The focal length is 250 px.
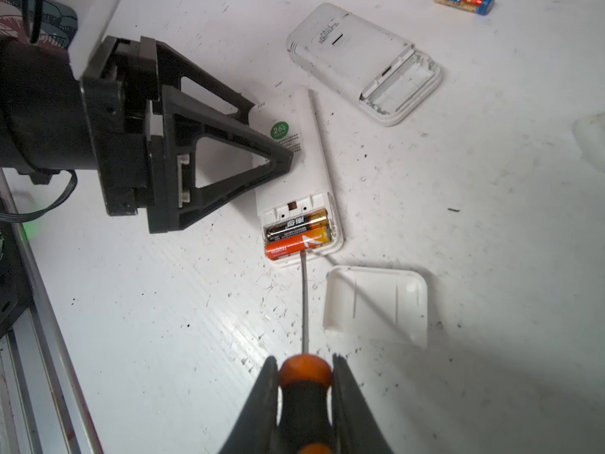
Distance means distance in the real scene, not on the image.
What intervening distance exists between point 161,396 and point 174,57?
0.724 ft

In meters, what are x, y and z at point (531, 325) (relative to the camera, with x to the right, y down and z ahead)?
(0.109, 0.044, 0.121)

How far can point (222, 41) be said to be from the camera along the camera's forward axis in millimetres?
283

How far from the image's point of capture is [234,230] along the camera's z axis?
0.649 ft

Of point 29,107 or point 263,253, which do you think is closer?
point 29,107

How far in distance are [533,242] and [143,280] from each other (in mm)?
268

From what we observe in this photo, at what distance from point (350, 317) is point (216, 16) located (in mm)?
351

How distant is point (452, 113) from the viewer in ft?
0.54

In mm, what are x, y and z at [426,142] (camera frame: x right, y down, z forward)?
(82, -52, 166)

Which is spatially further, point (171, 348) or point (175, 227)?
point (171, 348)

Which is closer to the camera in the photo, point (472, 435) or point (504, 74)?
point (472, 435)

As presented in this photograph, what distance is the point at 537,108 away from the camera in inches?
5.85

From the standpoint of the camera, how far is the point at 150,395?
0.592 feet

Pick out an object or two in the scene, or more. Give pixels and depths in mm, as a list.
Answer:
- black battery [296,224]: 164 mm
- orange battery [296,246]: 160 mm
- screwdriver [306,396]: 79 mm
- battery cover [376,303]: 144 mm

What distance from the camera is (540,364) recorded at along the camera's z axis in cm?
11.6

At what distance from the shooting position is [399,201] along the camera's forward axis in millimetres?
160

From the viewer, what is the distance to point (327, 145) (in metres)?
0.19

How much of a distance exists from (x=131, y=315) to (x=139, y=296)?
0.049 ft
